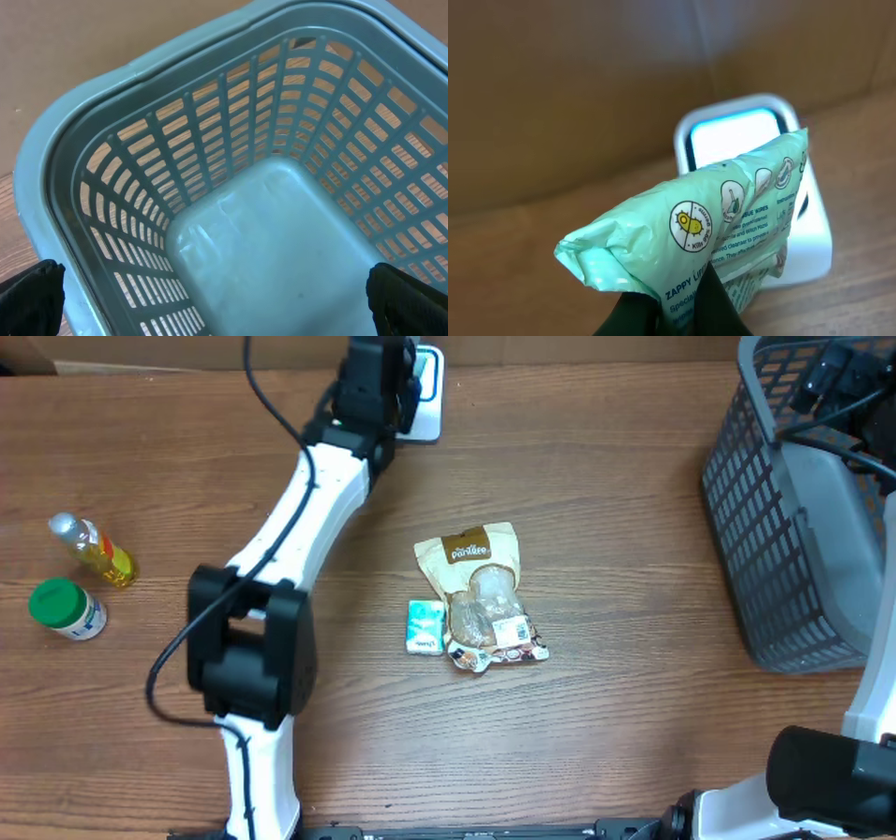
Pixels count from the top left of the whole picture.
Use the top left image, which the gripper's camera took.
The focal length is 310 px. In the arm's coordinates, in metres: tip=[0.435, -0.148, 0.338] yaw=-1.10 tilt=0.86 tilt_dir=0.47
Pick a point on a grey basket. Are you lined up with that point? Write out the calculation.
Grey basket: at (48, 159)
Spot straight below the gripper: (225, 298)
Offset right in the image ~ -0.110 m
Offset up in the image ~ 0.074 m
Image right, in the arm's axes = (cos(yaw), sin(yaw)) = (cos(-1.10), sin(-1.10)) = (0.454, -0.891)
Image up, in the arm's axes = (-sin(yaw), cos(yaw)) = (0.891, 0.454)
Move = offset right * image right + offset up * image up = -0.110 * (0.454, -0.891) + 0.074 * (0.891, 0.454) = (0.016, 0.132) m
Goal = tip + move = (0.435, -0.148) + (0.016, 0.132) = (0.451, -0.016) m
Distance to move = sqrt(0.016**2 + 0.132**2) = 0.133 m
Lined up (within 0.02 m)? 0.133 >= 0.02, so no
